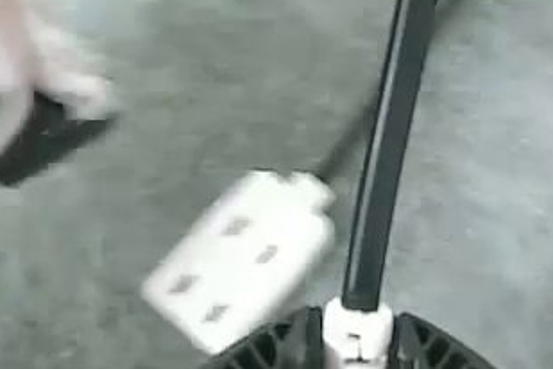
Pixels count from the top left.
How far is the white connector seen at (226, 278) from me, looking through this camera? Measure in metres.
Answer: Roughly 0.249 m from the viewpoint.
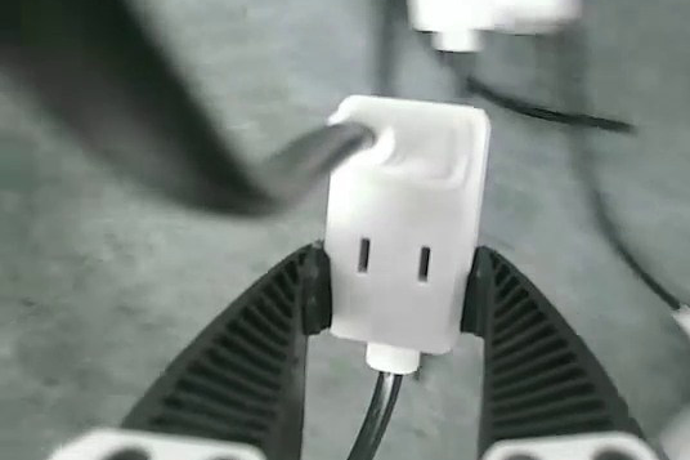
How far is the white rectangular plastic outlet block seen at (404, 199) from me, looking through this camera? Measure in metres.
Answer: Roughly 0.121 m from the viewpoint.
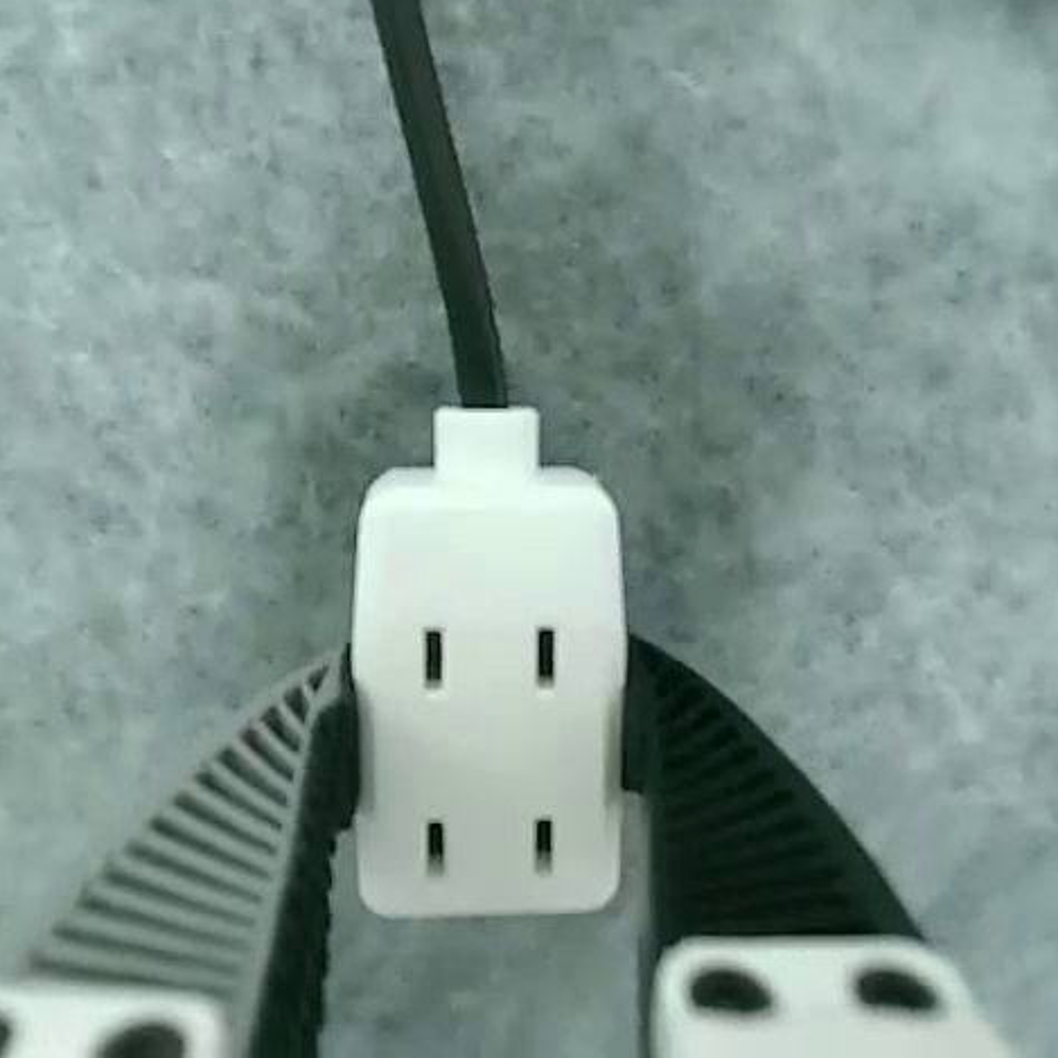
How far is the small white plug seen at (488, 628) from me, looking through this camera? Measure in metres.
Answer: Roughly 0.115 m from the viewpoint.
